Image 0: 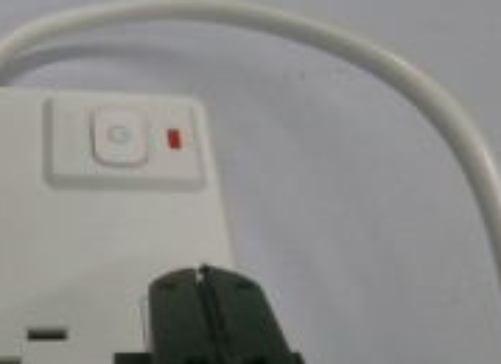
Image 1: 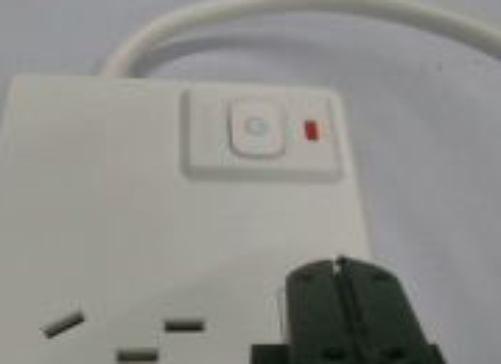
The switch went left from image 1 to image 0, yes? yes
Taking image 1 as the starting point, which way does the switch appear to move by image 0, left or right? left
